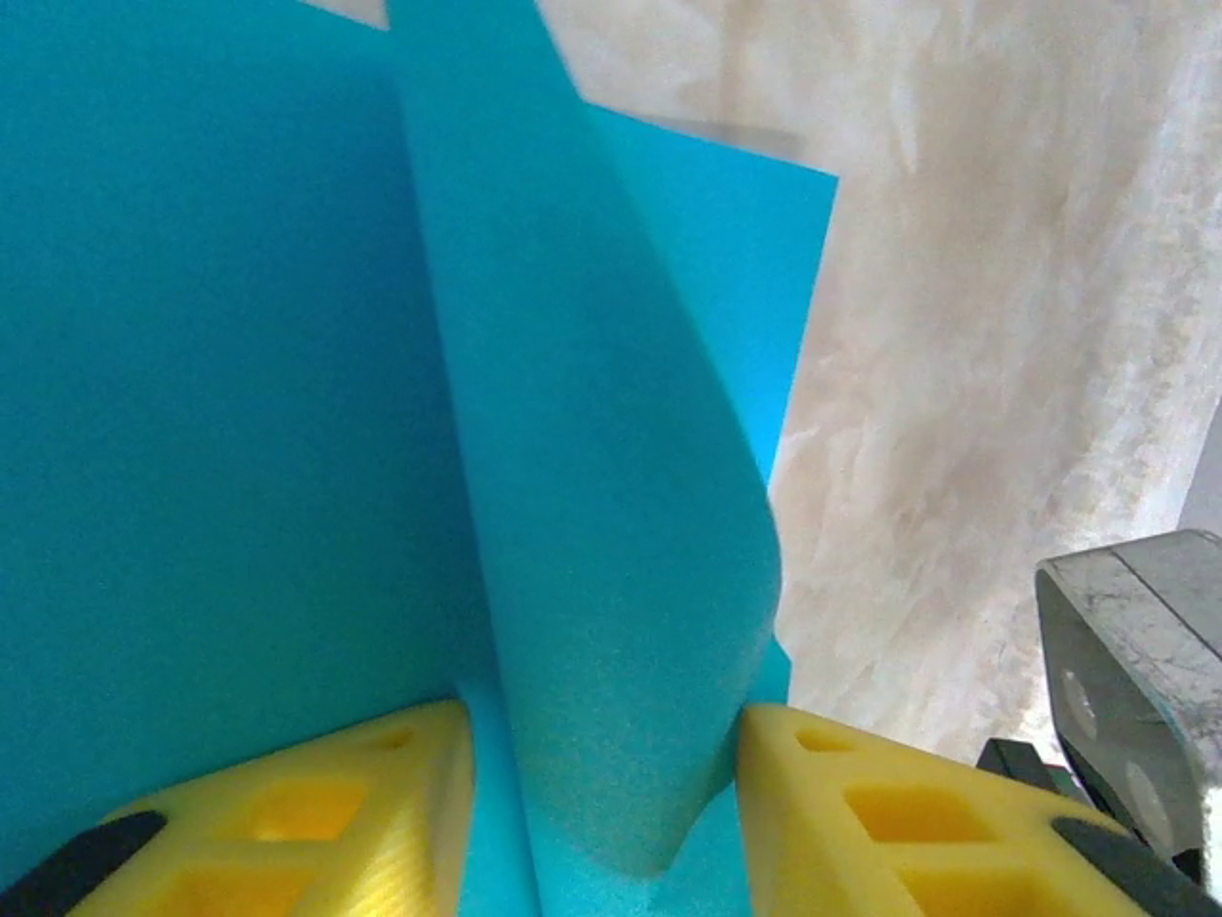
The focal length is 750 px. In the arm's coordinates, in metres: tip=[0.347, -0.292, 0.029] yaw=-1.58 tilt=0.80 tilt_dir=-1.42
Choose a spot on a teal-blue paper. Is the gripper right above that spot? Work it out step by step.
Teal-blue paper: at (243, 574)
Where the gripper would land: (604, 739)
Error right in the picture ≈ -0.034 m
Error up in the picture ≈ 0.031 m
Picture right, in the arm's axes = (cos(yaw), sin(yaw)) = (cos(-1.58), sin(-1.58)) = (-0.009, -1.000)
Picture up, in the arm's axes = (-sin(yaw), cos(yaw)) = (1.000, -0.009)
Move = error right · picture right + error up · picture up = -0.034 · (-0.009, -1.000) + 0.031 · (1.000, -0.009) = (0.031, 0.034) m
Target = tip + move = (0.347, -0.292) + (0.031, 0.034) = (0.378, -0.258) m
Length of the move = √(0.031² + 0.034²) = 0.046 m
Lined up (within 0.02 m)? 0.046 ≥ 0.02, so no
